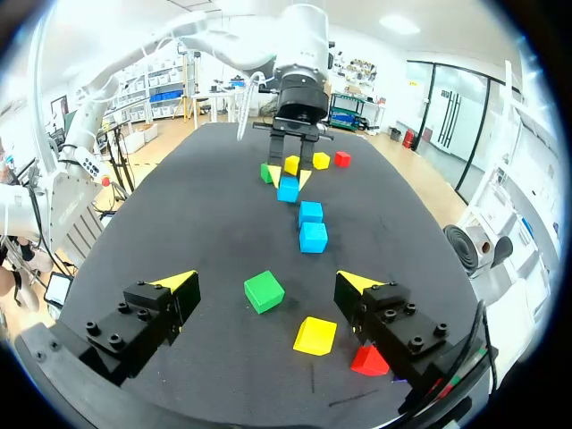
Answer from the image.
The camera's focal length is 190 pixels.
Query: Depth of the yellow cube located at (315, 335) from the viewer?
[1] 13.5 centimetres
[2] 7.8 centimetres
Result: [1] 13.5 centimetres
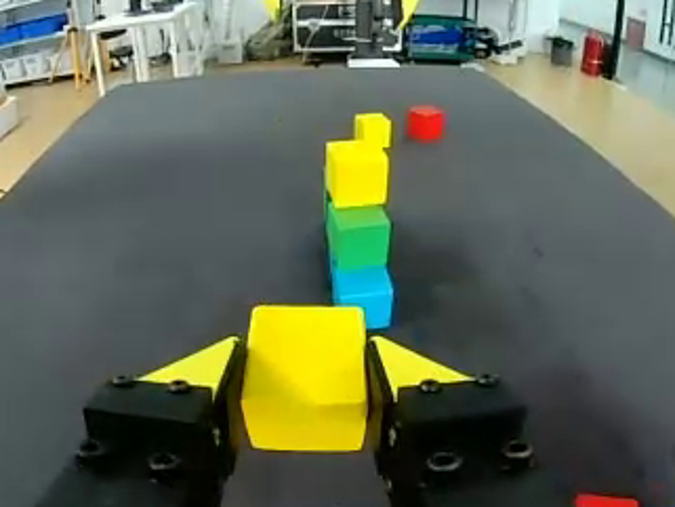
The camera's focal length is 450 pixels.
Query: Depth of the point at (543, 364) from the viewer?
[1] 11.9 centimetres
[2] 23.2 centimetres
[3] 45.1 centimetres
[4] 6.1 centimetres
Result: [2] 23.2 centimetres
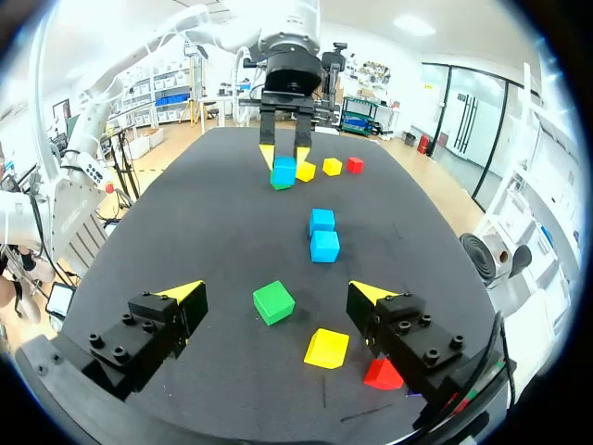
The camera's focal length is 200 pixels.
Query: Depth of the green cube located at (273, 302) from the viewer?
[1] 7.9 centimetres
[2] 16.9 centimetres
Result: [2] 16.9 centimetres
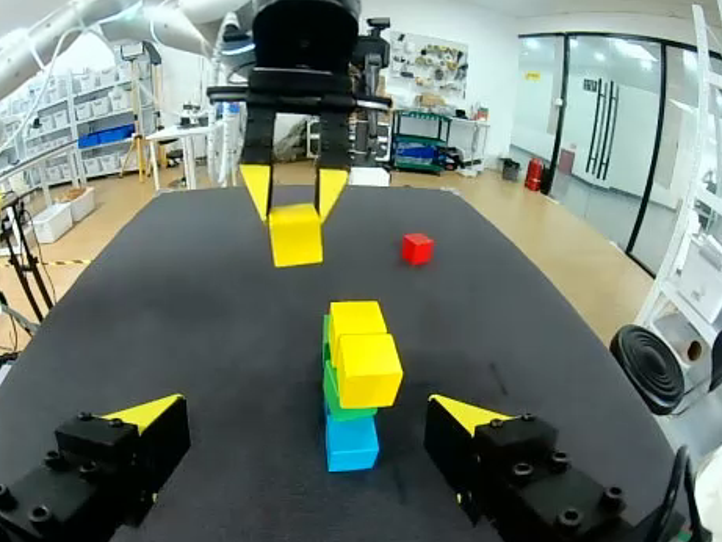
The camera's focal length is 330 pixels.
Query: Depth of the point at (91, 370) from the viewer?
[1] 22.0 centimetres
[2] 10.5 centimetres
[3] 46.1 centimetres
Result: [1] 22.0 centimetres
